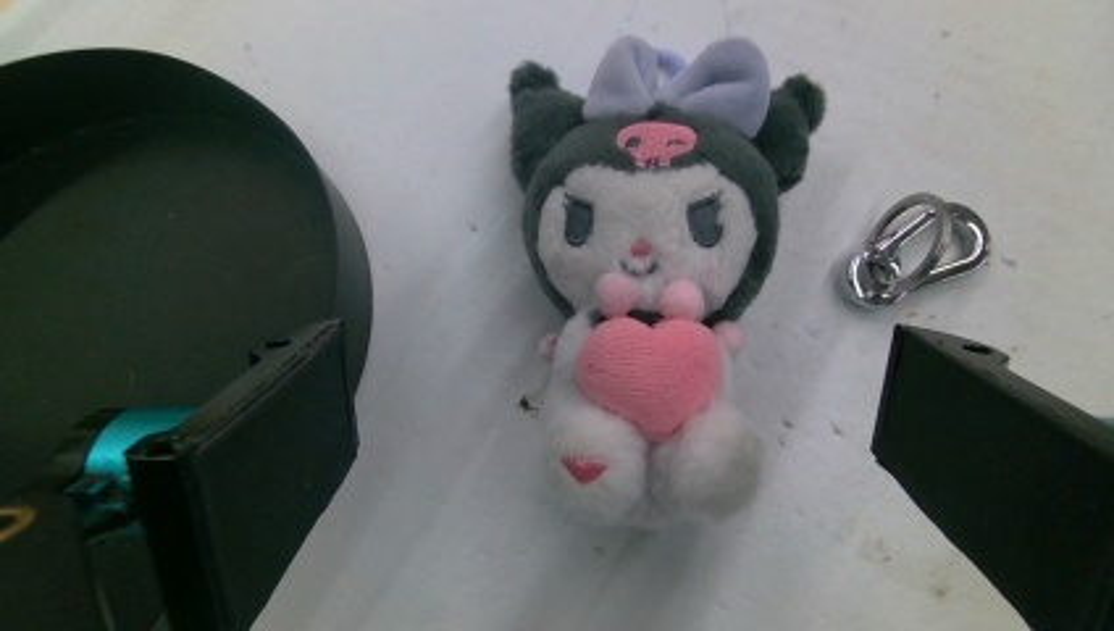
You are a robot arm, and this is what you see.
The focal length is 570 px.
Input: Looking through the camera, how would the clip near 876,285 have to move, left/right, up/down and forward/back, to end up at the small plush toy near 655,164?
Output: 2.8 in left; 1.0 in up; 1.5 in back.
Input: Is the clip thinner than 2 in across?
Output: Yes.
